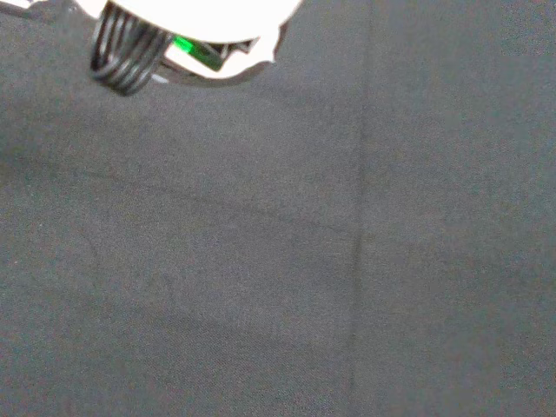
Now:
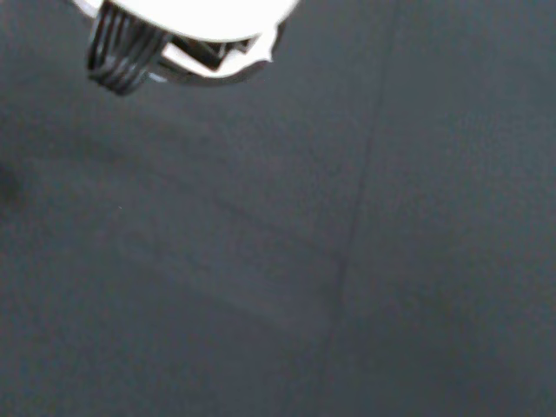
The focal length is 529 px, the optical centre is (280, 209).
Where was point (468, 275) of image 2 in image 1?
[531, 220]
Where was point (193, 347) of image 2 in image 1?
[163, 386]
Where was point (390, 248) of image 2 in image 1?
[417, 206]
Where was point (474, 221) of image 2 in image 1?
[525, 152]
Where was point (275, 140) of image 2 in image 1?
[241, 104]
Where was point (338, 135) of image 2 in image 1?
[323, 84]
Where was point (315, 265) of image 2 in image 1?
[319, 246]
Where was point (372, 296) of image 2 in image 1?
[404, 272]
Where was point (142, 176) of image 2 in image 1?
[66, 180]
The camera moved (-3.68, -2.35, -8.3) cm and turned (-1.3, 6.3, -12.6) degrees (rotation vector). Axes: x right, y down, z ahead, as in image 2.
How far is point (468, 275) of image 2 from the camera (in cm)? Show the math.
In image 1: (531, 220)
Lens distortion: small
Without the rotation = (531, 220) rotated by (1.3, -6.3, 12.6) degrees = (457, 254)
Disparity in y = 254 − 275 = -21 px
Pixels from centre = 254 − 209 = 45 px
Depth = (focal length × move down − pixels from centre × move ahead) ÷ disparity = (529 × (-2.35) − 45 × (-8.3)) ÷ (-21) = (-1243.15 − (-373.5)) ÷ (-21) = -869.65 ÷ (-21) = 41.4 cm
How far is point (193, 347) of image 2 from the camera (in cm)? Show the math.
In image 1: (163, 386)
Lens distortion: small
Without the rotation = (163, 386) rotated by (1.3, -6.3, 12.6) degrees = (66, 342)
Disparity in x = 66 − 193 = -127 px
Pixels from centre = 66 − 280 = -214 px
Depth = (focal length × move right − pixels from centre × move ahead) ÷ disparity = (529 × (-3.68) − (-214) × (-8.3)) ÷ (-127) = (-1946.72 − 1776.2) ÷ (-127) = -3722.92 ÷ (-127) = 29.3 cm
